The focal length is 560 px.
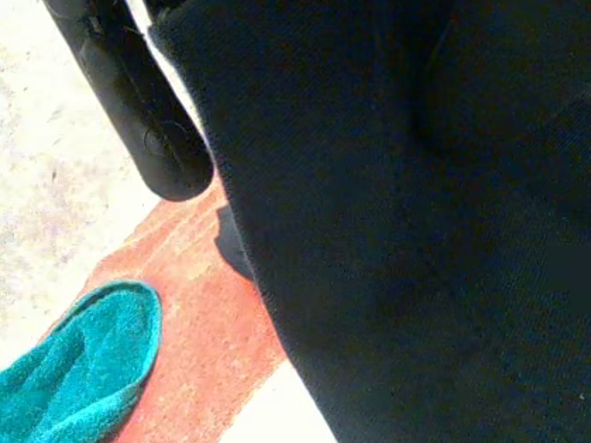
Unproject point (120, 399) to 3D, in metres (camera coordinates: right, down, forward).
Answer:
(-0.108, 0.110, 0.357)

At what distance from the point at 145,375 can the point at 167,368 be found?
0.017 m

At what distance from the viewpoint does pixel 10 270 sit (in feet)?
2.076

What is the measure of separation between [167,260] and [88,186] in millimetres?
229

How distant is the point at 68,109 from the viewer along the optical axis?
0.618m

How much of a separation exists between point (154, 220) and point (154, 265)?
10.9cm

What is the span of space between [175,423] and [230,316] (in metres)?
0.067

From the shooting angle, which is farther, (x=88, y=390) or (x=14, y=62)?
(x=14, y=62)

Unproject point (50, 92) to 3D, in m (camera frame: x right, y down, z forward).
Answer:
(-0.267, -0.141, 0.606)

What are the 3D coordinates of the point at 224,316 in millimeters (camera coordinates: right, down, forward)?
(-44, 59, 353)

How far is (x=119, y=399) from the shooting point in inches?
14.05

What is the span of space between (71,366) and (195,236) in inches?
5.19

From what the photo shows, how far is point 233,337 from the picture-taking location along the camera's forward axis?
332 millimetres

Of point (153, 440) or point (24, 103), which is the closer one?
point (153, 440)

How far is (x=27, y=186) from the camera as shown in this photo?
0.619m

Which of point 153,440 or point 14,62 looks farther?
point 14,62

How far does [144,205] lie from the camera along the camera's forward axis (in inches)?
26.62

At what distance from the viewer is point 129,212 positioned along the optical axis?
0.671 meters

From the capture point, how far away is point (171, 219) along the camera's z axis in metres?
0.540

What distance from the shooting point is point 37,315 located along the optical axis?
0.656 metres

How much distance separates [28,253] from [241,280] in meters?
0.377
